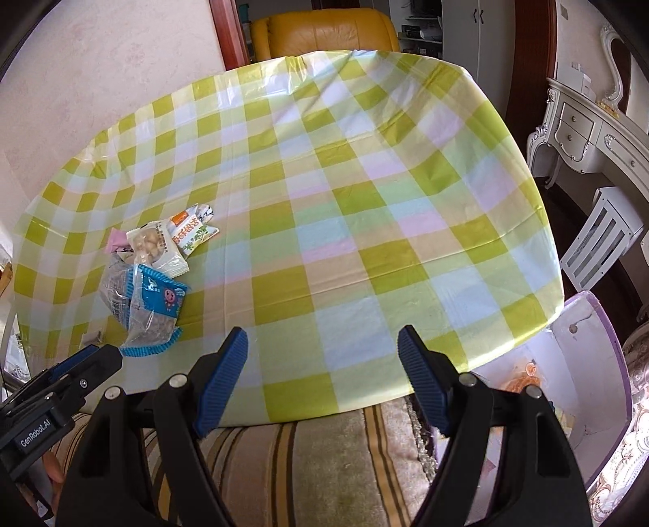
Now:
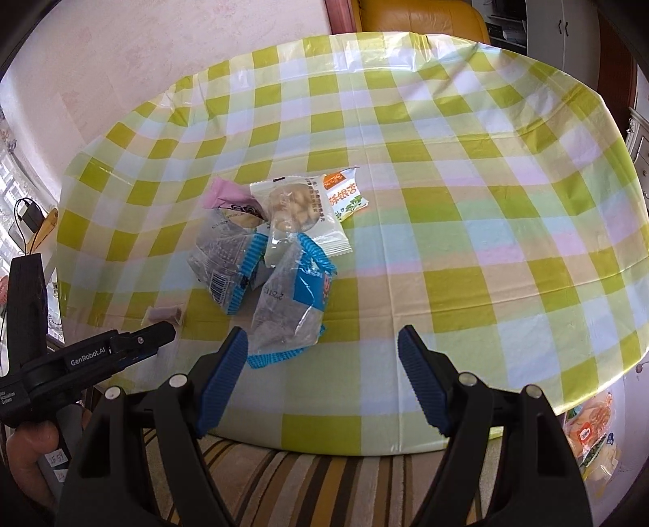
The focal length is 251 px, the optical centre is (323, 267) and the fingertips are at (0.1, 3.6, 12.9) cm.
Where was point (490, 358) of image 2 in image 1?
[305, 343]
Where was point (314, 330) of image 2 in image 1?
[163, 330]
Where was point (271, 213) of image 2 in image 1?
[134, 252]
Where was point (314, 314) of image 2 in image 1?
[157, 317]
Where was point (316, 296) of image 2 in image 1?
[155, 305]
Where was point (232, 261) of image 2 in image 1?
[120, 290]
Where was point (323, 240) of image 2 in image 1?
[167, 266]
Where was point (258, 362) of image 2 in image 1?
[133, 352]
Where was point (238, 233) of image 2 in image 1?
[123, 269]
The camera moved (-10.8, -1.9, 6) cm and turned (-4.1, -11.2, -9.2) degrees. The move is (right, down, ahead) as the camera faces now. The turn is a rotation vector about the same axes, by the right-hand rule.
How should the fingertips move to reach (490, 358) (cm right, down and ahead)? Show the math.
Match in image 1: (305, 343)
Lens distortion: too large to triangulate
Depth by eye: about 14.8 cm
Right of the camera: about 12.5 cm
Down from the camera: about 6.9 cm
From the fingertips = (right, down, depth) - fingertips = (12.5, 6.9, 14.8) - (0.1, 3.6, 12.9) = (12.4, 3.3, 1.9) cm
If I closed now, would that point be between the fingertips? no
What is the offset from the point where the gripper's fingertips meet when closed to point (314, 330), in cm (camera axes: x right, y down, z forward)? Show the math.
Match in image 1: (163, 330)
Lens distortion: too large to triangulate
Depth by eye: about 14.7 cm
Right of the camera = (x - centre x) * depth / focal length = (314 - 323) * 14.7 / 251 = -0.5 cm
Down from the camera = (y - centre y) * depth / focal length = (330 - 267) * 14.7 / 251 = 3.7 cm
From the fingertips = (right, down, depth) - fingertips = (-0.5, 3.7, 14.7) - (0.1, 3.6, 12.9) = (-0.6, 0.1, 1.8) cm
If I closed now, would that point be between the fingertips? no
